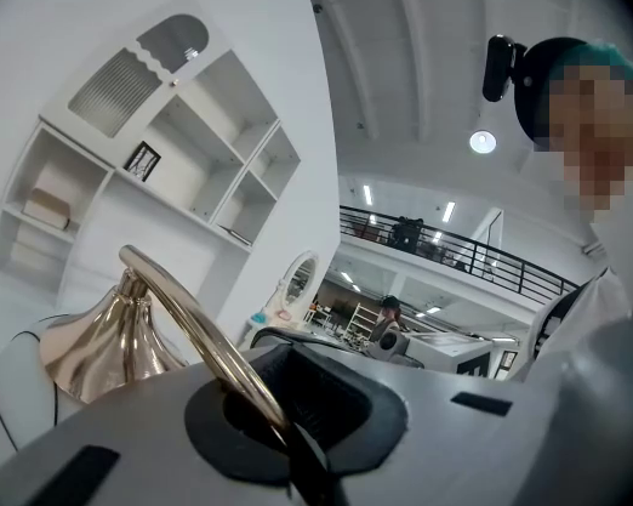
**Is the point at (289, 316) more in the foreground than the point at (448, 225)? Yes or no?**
Yes.

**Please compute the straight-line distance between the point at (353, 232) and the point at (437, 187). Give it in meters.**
2.77 m.

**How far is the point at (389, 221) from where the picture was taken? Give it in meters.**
4.85 m.

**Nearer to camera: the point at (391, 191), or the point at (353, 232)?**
The point at (353, 232).

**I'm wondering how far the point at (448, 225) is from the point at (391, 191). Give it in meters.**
2.06 m.

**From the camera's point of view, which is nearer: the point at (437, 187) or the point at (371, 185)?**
The point at (437, 187).

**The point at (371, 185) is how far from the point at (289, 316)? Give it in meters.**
5.23 m.

